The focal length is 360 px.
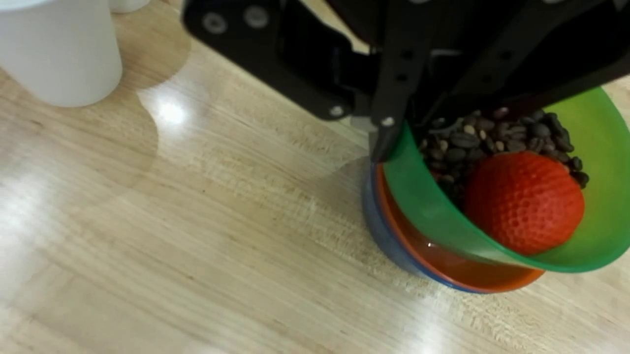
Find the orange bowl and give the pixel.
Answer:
(472, 267)

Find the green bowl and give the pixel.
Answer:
(428,196)

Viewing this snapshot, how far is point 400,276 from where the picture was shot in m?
0.232

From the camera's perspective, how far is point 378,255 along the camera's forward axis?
0.232 metres

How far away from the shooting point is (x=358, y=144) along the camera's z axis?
0.252 meters
